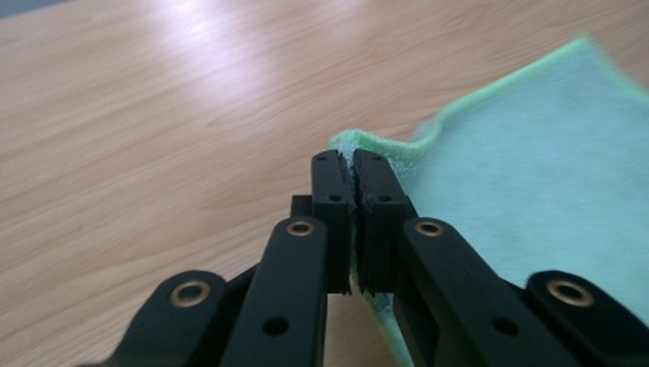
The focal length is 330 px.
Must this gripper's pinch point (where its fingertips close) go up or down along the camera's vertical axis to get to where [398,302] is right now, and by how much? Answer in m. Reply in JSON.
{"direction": "down", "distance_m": 0.034}

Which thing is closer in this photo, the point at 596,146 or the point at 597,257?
the point at 597,257

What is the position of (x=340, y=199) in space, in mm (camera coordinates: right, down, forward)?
(4, 4, 89)

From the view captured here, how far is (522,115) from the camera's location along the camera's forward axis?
0.206 meters

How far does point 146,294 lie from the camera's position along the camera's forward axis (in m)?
0.146

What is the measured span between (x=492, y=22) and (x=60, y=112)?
12.61 inches

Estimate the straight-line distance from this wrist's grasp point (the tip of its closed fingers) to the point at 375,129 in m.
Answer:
0.100

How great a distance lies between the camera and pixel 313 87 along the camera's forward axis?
0.222 meters

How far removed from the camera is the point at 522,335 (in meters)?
0.049

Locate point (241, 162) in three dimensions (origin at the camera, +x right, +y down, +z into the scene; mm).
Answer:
(-47, -12, 186)

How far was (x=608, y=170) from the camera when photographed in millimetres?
181

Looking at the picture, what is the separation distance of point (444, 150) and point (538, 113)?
71 mm

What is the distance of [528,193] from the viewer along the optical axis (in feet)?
0.571

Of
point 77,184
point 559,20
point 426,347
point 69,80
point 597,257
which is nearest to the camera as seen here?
point 426,347

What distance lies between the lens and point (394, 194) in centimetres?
8.8

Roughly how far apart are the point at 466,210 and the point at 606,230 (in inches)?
2.61

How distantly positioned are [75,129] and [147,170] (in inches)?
2.49

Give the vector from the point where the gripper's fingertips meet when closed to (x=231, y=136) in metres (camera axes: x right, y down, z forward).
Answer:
(-0.060, -0.023, 0.090)

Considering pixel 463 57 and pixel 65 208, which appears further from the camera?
pixel 463 57

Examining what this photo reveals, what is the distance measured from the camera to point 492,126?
0.201 m

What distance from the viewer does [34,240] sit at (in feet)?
0.527

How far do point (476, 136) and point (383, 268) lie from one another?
141 millimetres

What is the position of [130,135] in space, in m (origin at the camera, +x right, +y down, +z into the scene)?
(-0.117, -0.029, 0.199)

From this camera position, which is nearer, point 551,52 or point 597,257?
point 597,257

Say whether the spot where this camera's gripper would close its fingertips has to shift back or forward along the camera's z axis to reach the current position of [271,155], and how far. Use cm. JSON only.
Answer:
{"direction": "forward", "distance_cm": 8.2}

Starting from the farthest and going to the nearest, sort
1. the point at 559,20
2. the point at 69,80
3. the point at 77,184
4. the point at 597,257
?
the point at 559,20
the point at 69,80
the point at 77,184
the point at 597,257
